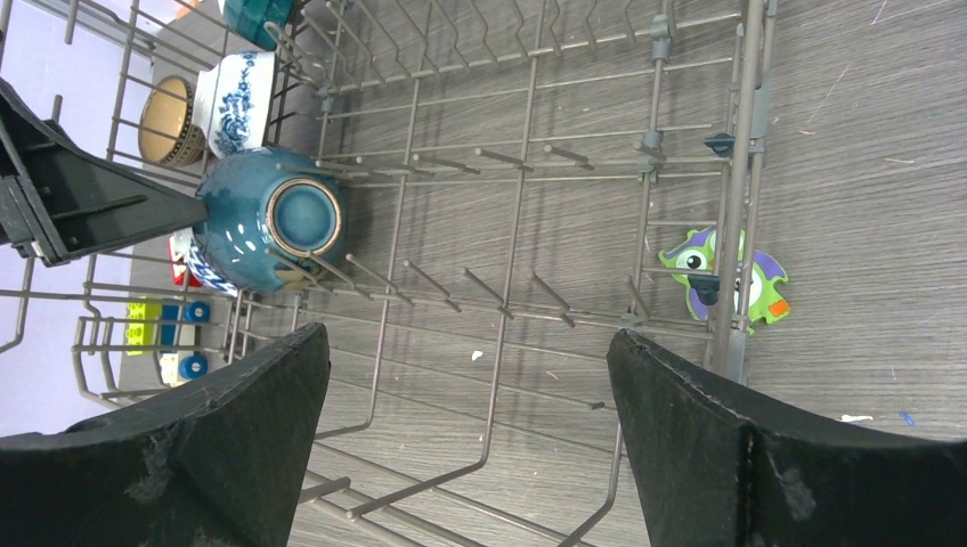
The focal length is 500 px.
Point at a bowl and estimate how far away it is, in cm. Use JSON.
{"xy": [165, 124], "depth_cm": 59.0}
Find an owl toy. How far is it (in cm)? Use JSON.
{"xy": [690, 256], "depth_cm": 29.7}
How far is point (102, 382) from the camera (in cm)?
71.2
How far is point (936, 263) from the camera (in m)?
0.25
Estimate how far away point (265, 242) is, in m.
0.36
